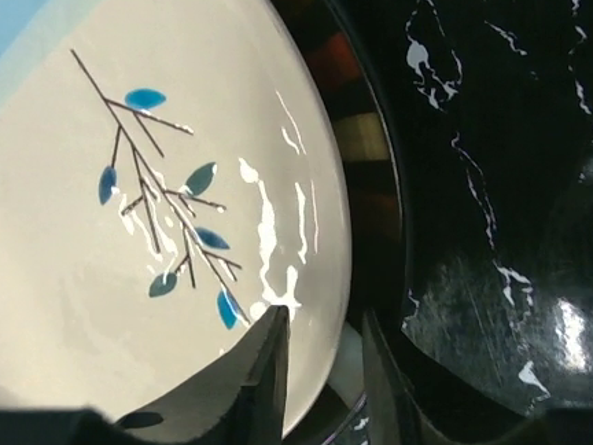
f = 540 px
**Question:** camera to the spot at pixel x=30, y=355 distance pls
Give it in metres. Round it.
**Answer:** About 0.21 metres

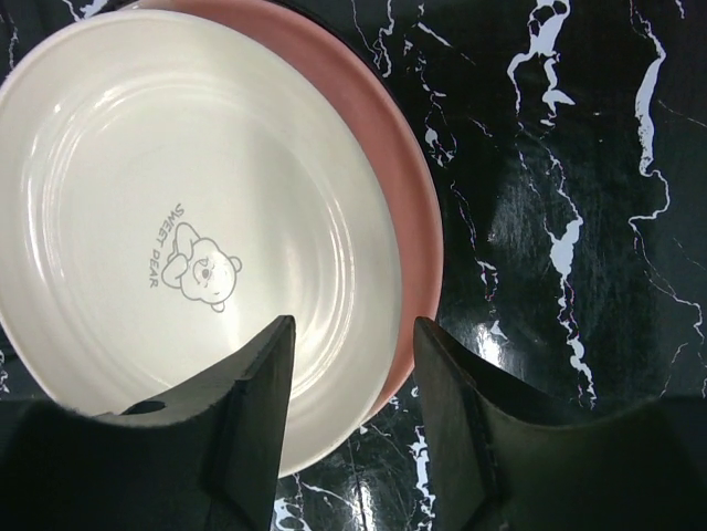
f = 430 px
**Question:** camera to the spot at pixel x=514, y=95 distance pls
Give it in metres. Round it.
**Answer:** About 0.20 metres

